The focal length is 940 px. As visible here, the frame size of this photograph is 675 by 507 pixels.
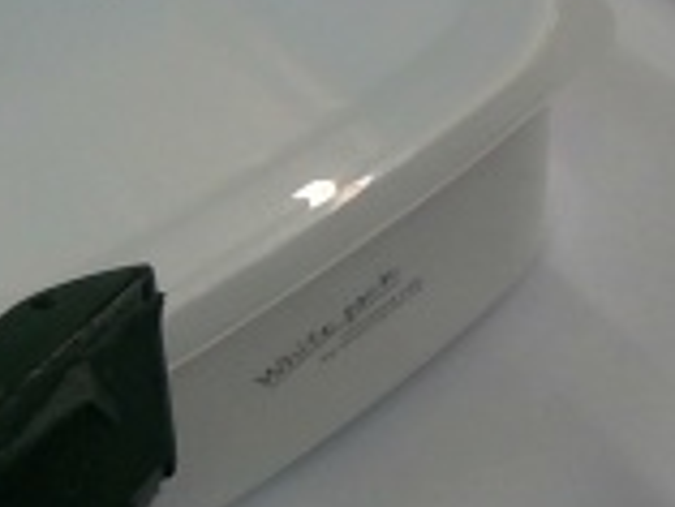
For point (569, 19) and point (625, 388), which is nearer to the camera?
point (625, 388)

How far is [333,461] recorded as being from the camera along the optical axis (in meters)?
0.170

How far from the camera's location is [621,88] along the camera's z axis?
205 millimetres

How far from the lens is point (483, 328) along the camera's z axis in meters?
0.178

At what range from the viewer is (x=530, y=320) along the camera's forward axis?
177mm

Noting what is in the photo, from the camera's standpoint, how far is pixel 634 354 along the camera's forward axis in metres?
0.168

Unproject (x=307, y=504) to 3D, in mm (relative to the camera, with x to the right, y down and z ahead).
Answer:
(-4, 44, 166)

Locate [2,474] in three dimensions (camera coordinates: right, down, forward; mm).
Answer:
(-22, 15, 69)

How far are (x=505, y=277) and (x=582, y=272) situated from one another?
15 millimetres

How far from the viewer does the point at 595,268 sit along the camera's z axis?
0.180 metres

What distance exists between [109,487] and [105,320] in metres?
0.014

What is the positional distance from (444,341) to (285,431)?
33 mm

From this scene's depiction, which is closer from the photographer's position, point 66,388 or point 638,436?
point 66,388

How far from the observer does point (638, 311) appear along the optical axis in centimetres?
17.3

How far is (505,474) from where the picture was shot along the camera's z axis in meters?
0.161

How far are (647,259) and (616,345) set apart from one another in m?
0.020

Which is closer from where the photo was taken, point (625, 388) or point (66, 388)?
point (66, 388)
